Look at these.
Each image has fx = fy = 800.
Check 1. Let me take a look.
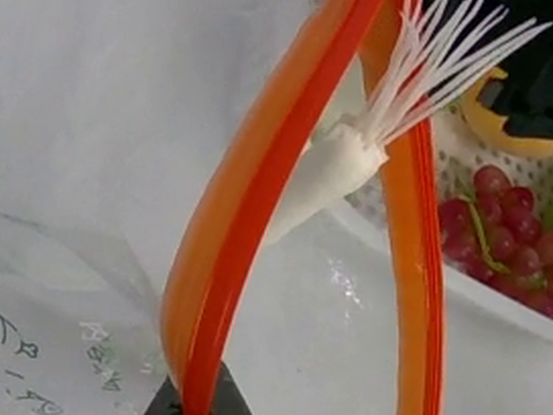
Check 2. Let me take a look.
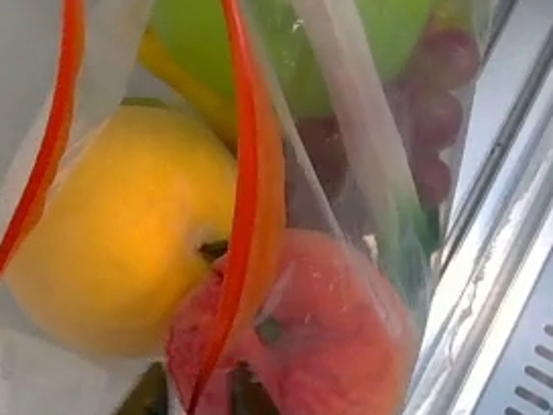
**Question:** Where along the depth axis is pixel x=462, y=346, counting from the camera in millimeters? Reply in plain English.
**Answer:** Pixel x=462, y=346 has a depth from the camera of 381 mm.

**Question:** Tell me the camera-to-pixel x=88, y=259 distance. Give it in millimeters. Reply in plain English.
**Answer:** Looking through the camera, pixel x=88, y=259 is about 219 mm away.

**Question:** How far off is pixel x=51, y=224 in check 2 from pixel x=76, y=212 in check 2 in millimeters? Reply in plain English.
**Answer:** As the crow flies, pixel x=76, y=212 in check 2 to pixel x=51, y=224 in check 2 is 8 mm.

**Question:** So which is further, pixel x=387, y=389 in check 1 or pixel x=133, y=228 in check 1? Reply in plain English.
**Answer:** Of pixel x=387, y=389 in check 1 and pixel x=133, y=228 in check 1, the one sitting further away is pixel x=387, y=389 in check 1.

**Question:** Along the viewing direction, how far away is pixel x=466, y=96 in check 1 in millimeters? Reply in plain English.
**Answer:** The z-distance from the camera to pixel x=466, y=96 in check 1 is 481 mm.

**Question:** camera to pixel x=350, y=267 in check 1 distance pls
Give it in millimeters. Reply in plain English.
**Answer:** In camera coordinates, pixel x=350, y=267 in check 1 has a depth of 451 mm.

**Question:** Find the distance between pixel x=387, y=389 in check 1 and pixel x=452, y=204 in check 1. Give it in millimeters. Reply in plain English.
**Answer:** The distance from pixel x=387, y=389 in check 1 to pixel x=452, y=204 in check 1 is 113 mm.

